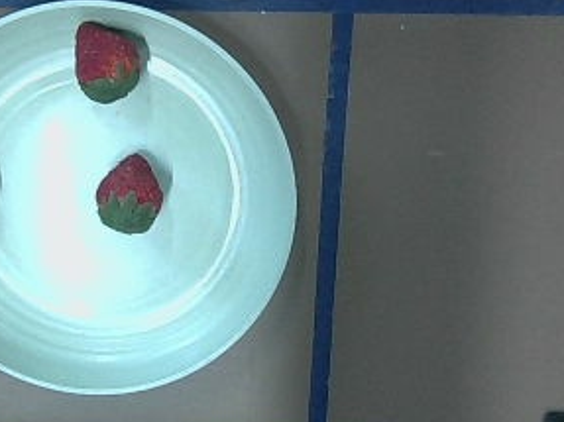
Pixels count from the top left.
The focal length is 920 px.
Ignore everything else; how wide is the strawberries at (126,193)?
33 millimetres.

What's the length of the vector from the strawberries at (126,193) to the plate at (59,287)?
75 millimetres.

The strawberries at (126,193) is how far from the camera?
431 millimetres.

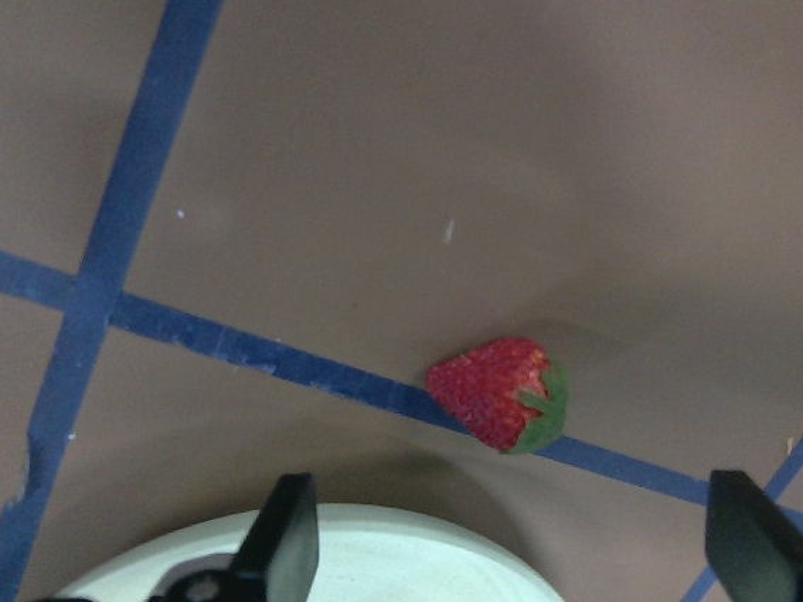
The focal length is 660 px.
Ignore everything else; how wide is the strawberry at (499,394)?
33 millimetres.

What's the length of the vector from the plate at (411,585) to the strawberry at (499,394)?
82 millimetres.

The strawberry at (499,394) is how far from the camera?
167 millimetres.

